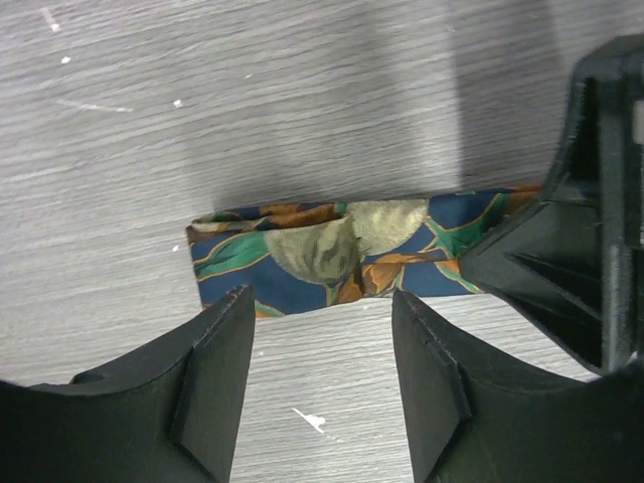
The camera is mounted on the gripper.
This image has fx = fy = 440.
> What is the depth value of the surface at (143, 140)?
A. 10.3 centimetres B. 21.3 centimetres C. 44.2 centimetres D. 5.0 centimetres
B
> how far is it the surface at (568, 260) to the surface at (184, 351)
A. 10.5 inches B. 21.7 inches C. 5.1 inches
C
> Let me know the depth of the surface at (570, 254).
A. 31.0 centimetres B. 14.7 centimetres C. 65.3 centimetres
B
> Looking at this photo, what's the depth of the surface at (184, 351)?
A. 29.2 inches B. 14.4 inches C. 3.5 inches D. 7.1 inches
C
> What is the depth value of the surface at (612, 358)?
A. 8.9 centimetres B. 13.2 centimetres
B
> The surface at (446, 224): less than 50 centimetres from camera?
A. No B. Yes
B
